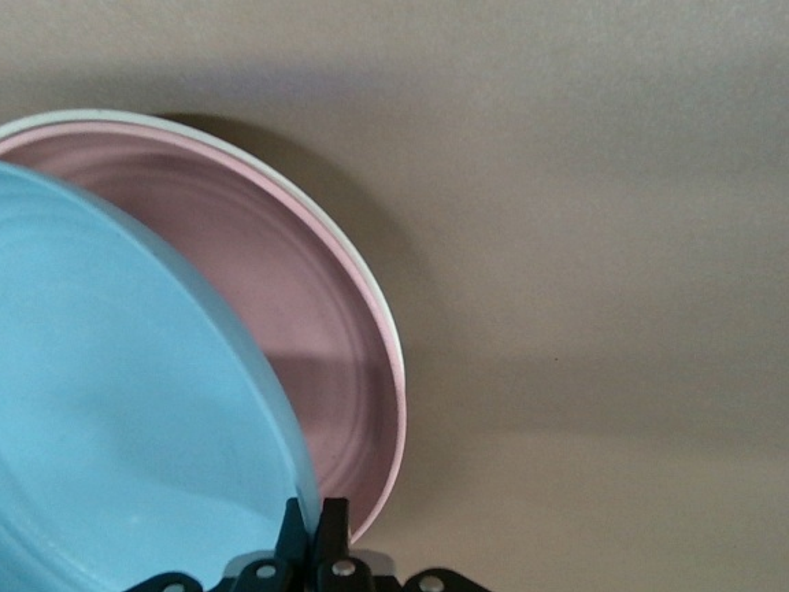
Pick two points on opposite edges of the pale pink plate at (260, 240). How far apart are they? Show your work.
Physical size ≈ 15.2 cm
Edge pixels: (67, 111), (403, 436)
Size in the image = √((403 − 67)² + (436 − 111)²) = 467 px
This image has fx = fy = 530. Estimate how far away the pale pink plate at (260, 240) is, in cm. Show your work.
Depth = focal length × physical size ÷ size in the image = 530 × 15.2 ÷ 467 = 17.3 cm
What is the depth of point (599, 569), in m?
0.26
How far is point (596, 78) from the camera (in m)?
0.16
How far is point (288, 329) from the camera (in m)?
0.21
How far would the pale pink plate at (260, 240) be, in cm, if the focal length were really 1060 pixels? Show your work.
Depth = focal length × physical size ÷ size in the image = 1060 × 15.2 ÷ 467 = 34.5 cm
